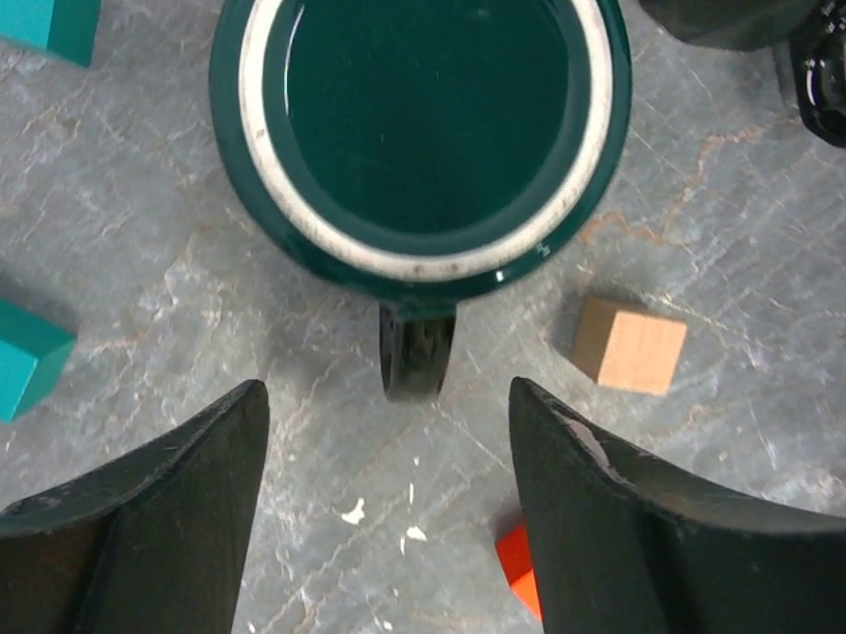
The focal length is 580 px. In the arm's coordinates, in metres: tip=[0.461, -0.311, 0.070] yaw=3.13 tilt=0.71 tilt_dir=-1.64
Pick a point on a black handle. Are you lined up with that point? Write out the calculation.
Black handle: pixel (837, 119)
Going straight down, the gripper lands at: (380, 344)
Offset right in the image ~ 0.138 m
Offset up in the image ~ 0.073 m
Image right, in the arm's axes = (cos(yaw), sin(yaw)) = (cos(3.13), sin(3.13)) = (-1.000, 0.012)
Image up, in the arm's axes = (-sin(yaw), cos(yaw)) = (-0.012, -1.000)
Move = offset right * image right + offset up * image up = 0.138 * (-1.000, 0.012) + 0.073 * (-0.012, -1.000) = (-0.139, -0.071) m
Target = tip + move = (0.461, -0.311) + (-0.139, -0.071) = (0.322, -0.382) m
Length of the move = sqrt((-0.139)**2 + (-0.071)**2) = 0.156 m
Lined up (within 0.02 m)? 0.156 >= 0.02, so no
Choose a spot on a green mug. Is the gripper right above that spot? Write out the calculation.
Green mug: pixel (421, 113)
Going straight down, the gripper lands at: (380, 344)
Offset right in the image ~ 0.006 m
Offset up in the image ~ 0.063 m
Image right, in the arm's axes = (cos(yaw), sin(yaw)) = (cos(3.13), sin(3.13)) = (-1.000, 0.012)
Image up, in the arm's axes = (-sin(yaw), cos(yaw)) = (-0.012, -1.000)
Move = offset right * image right + offset up * image up = 0.006 * (-1.000, 0.012) + 0.063 * (-0.012, -1.000) = (-0.007, -0.063) m
Target = tip + move = (0.461, -0.311) + (-0.007, -0.063) = (0.454, -0.374) m
Length of the move = sqrt((-0.007)**2 + (-0.063)**2) = 0.063 m
Lined up (within 0.02 m)? 0.063 >= 0.02, so no
